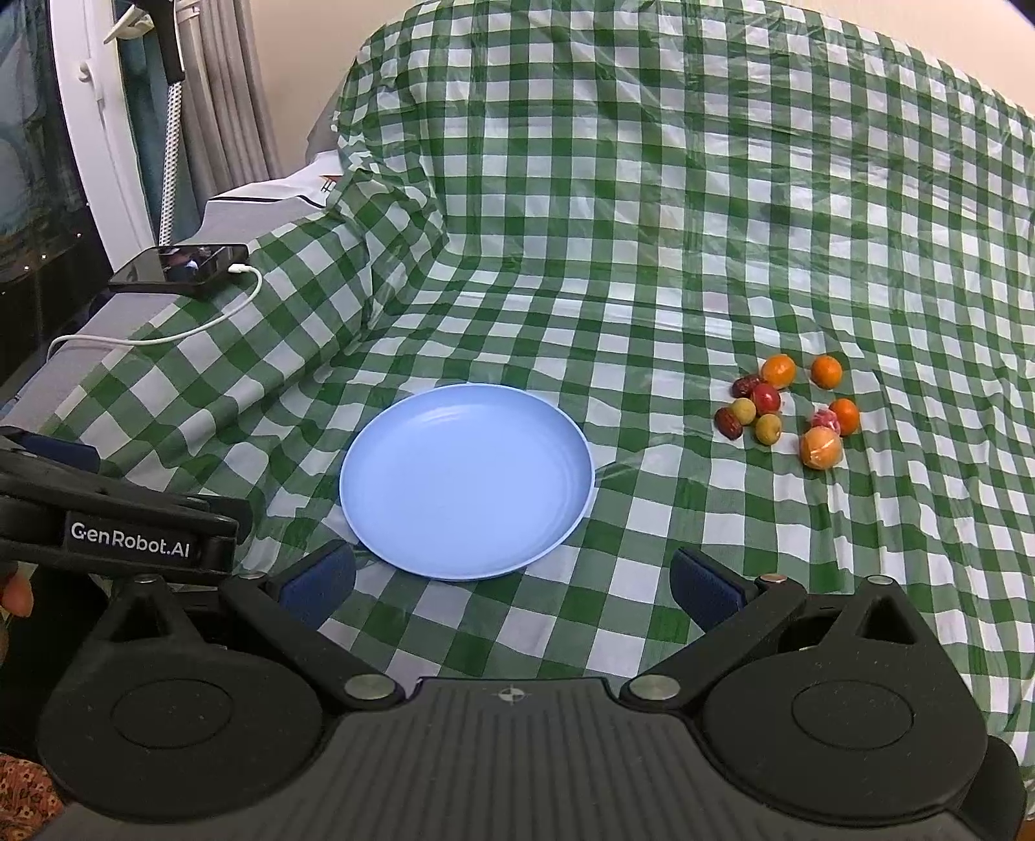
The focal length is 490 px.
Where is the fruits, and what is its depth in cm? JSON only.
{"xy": [764, 398], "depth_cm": 41.7}
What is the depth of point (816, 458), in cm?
36.3
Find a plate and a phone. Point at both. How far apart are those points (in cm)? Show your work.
Plate: pixel (363, 512), depth ≈ 35.3 cm
Phone: pixel (182, 269), depth ≈ 35.5 cm
Difference across the image ≈ 28.9 cm
Depth difference = 35.5 − 35.3 = 0.2 cm
Distance = √(difference across the image² + depth difference²) = √(28.9² + 0.2²) = 28.9 cm
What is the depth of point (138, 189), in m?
0.693
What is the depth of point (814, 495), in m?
0.352
